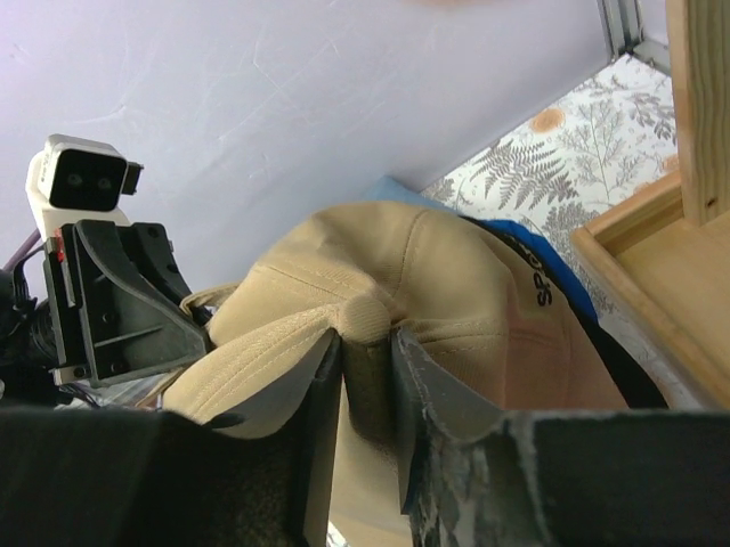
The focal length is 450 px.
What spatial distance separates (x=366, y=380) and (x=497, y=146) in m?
0.526

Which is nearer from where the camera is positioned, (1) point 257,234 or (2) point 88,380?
(2) point 88,380

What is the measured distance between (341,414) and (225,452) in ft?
0.351

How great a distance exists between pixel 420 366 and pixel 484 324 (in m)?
0.067

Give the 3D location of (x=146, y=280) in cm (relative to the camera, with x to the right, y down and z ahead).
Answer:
(-13.6, 0.1, 27.2)

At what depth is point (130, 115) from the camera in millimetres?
525

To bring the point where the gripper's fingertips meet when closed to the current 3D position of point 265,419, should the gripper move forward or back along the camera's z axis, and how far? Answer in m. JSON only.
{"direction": "back", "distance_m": 0.077}

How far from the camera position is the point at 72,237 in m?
0.263

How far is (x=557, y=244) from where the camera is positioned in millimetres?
468

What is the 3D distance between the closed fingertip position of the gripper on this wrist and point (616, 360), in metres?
0.189

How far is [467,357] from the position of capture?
0.521 feet

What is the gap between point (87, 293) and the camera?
257 mm

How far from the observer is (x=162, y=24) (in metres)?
0.468

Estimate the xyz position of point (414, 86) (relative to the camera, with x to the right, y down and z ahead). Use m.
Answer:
(0.059, -0.249, 0.574)

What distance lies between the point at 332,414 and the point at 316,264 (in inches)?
2.64

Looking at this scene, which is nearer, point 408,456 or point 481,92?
point 408,456

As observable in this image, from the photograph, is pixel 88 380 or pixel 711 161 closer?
pixel 88 380

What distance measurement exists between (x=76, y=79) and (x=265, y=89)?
0.666 ft

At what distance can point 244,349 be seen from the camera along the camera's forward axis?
17.5cm

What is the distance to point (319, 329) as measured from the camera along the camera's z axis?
0.158 meters

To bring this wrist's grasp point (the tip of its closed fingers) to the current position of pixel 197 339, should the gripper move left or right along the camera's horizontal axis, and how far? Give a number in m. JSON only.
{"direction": "left", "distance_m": 0.088}

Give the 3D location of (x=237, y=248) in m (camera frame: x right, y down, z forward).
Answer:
(-0.204, -0.046, 0.695)

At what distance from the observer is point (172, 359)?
0.241 meters

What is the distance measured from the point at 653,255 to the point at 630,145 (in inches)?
5.93

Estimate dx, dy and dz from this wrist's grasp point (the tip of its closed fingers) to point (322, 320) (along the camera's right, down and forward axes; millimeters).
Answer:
(-16, -4, 9)

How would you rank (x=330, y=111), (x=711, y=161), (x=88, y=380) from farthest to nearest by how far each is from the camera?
(x=330, y=111)
(x=711, y=161)
(x=88, y=380)

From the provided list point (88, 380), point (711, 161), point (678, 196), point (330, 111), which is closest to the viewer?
point (88, 380)
